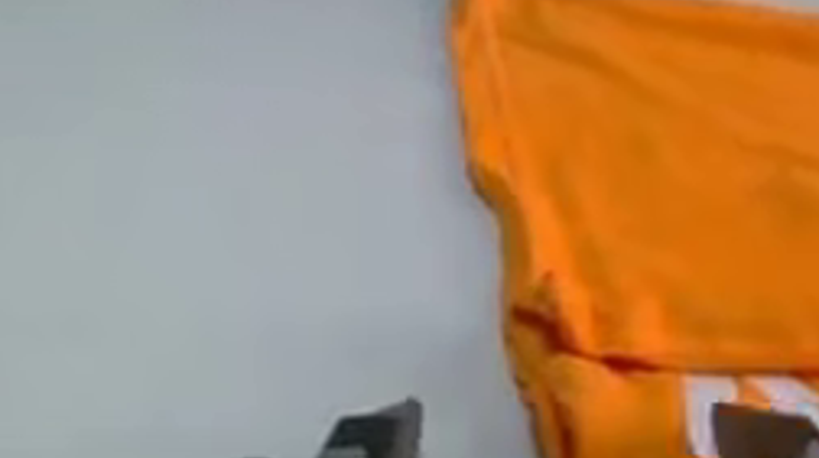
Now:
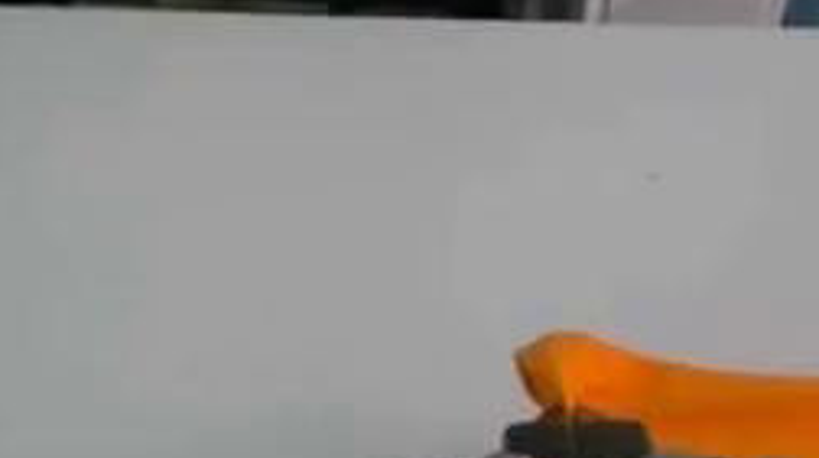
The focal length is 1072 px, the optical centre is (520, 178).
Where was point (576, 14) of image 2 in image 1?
hidden
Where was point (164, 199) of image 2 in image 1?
out of view
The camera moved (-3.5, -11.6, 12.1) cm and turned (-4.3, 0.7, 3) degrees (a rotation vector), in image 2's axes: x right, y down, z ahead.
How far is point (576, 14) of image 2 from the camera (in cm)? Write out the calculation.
Match in image 1: hidden, so can't triangulate
Depth ~ 150.6 cm
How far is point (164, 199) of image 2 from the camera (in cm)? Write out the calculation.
Match in image 1: out of view, so can't triangulate
Depth ~ 33.7 cm
